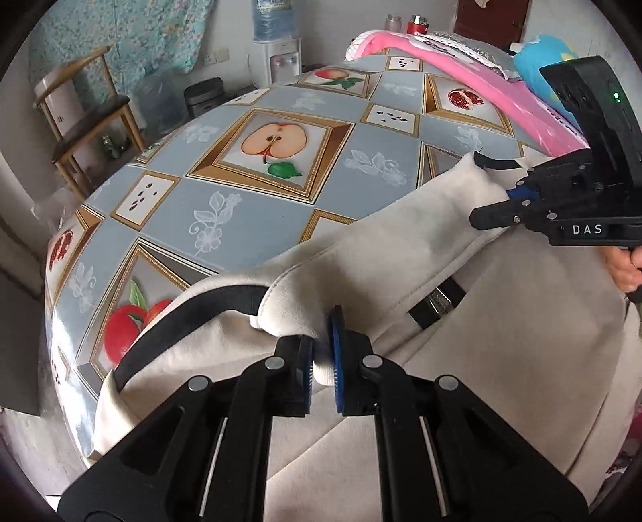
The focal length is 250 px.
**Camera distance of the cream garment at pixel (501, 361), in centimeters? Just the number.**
11

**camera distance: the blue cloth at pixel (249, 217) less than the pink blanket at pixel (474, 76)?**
Yes

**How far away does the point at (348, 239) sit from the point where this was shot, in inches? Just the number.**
5

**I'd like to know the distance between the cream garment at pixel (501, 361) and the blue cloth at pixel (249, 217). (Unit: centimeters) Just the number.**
20

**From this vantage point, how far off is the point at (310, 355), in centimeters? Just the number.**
9

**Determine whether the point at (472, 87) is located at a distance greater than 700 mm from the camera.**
No

